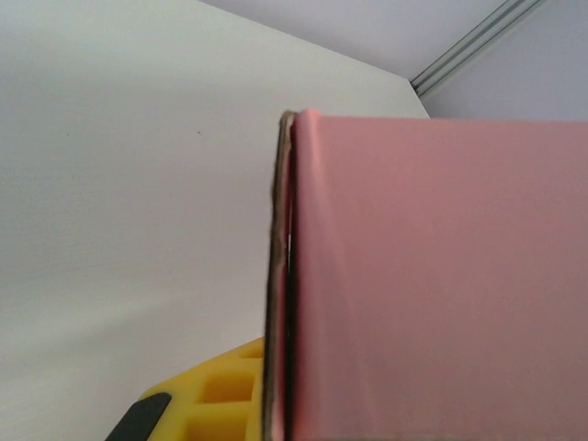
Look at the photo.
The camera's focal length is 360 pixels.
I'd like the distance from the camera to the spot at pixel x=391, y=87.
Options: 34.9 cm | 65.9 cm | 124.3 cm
65.9 cm
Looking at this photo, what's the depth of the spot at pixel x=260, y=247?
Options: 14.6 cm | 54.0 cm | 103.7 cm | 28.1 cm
28.1 cm
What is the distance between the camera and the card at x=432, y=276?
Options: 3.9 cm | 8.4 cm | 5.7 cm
5.7 cm
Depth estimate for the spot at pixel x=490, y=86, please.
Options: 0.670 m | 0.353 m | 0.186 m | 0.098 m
0.670 m
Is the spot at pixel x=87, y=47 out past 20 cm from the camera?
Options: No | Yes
Yes
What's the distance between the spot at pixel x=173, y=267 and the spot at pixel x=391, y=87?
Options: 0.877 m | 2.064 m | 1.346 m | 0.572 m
0.572 m
